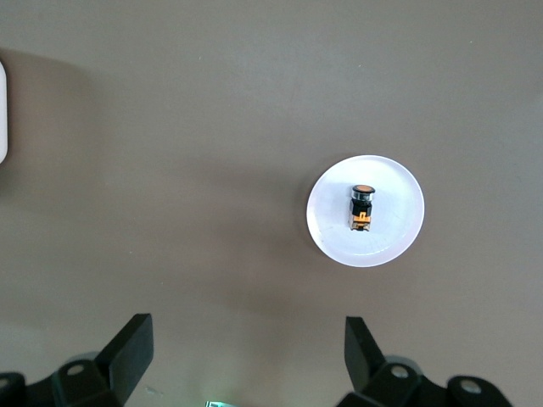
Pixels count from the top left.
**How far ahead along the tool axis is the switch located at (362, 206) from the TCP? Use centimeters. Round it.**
34 centimeters

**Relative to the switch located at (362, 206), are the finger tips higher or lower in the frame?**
lower

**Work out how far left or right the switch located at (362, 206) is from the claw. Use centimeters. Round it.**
right 15 centimeters

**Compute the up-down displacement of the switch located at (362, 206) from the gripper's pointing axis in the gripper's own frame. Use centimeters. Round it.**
up 2 centimeters

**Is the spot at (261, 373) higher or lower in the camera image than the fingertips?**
lower

